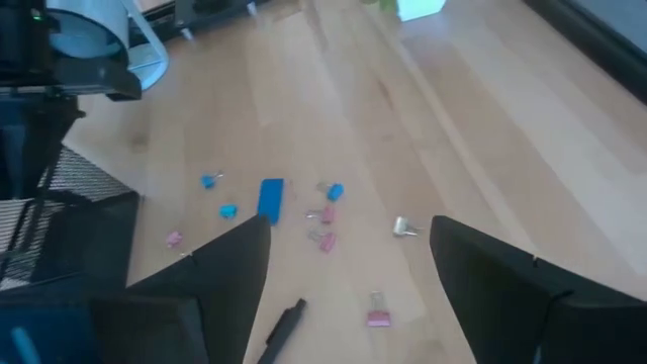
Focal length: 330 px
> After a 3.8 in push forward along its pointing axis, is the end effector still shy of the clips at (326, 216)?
yes
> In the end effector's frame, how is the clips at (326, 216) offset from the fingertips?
left: 0.3 in, down: 3.1 in, forward: 6.7 in
